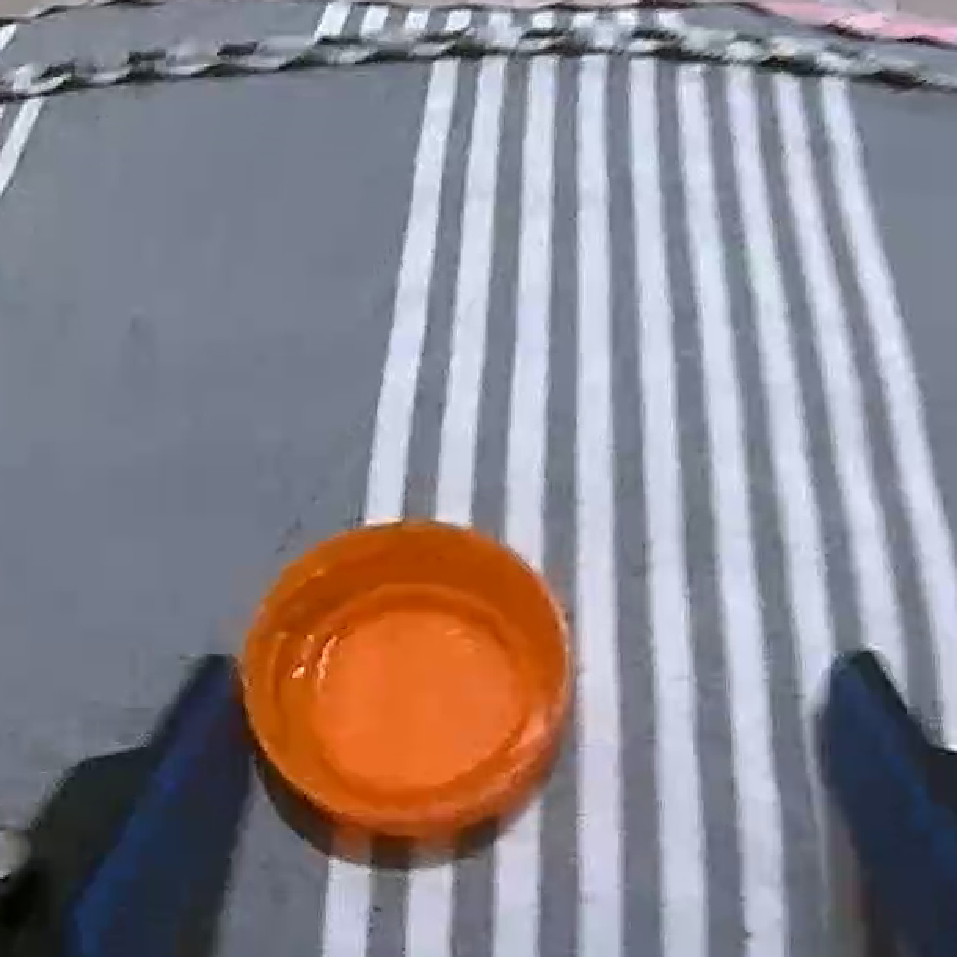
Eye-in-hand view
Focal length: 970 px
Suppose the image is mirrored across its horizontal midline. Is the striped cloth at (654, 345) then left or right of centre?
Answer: Right
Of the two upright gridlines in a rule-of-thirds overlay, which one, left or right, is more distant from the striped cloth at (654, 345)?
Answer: Left
